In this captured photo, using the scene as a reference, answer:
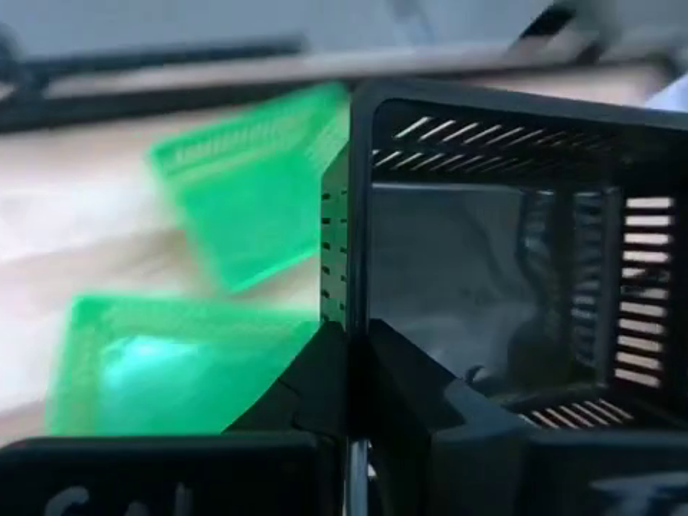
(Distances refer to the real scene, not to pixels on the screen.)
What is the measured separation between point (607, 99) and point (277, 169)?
46.3cm

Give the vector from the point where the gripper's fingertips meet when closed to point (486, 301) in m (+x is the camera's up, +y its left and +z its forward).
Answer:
(0.002, -0.056, 0.082)

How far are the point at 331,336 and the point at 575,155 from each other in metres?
0.114

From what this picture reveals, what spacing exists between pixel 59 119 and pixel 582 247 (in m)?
0.356

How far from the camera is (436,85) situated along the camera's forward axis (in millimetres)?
106

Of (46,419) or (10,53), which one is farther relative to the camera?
(10,53)

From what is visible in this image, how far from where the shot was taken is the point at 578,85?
602mm

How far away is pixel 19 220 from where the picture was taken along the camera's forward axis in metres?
0.306

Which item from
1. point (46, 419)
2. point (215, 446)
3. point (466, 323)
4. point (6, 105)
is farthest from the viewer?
point (6, 105)

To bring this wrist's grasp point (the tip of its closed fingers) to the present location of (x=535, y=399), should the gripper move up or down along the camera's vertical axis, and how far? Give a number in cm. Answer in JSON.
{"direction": "down", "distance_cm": 3.9}

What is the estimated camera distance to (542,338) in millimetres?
203

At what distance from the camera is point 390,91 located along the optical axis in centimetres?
10.1

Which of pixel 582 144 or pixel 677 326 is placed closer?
pixel 582 144

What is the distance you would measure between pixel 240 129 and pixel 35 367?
0.214 metres

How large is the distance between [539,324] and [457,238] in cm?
5.4

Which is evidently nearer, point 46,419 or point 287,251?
point 46,419

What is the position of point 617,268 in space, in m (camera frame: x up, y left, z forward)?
(-0.005, -0.121, 0.216)

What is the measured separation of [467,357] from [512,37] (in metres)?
0.557

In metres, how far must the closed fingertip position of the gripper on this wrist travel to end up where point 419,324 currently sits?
0.075

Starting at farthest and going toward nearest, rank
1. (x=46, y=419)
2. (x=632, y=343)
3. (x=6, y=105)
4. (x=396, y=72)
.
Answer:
(x=396, y=72), (x=6, y=105), (x=46, y=419), (x=632, y=343)

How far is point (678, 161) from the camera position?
171 mm

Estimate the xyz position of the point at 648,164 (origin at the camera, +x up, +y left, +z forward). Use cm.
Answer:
(3.4, -10.8, 17.5)

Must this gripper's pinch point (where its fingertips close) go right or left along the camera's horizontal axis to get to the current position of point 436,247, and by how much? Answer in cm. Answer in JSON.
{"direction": "right", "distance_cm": 3.4}

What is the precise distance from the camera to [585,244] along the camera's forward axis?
21.1 cm

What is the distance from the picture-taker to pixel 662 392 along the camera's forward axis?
0.204 meters

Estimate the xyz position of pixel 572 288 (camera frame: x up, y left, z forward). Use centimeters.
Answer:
(-1.3, -9.8, 20.9)

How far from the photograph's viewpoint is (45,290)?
297 mm
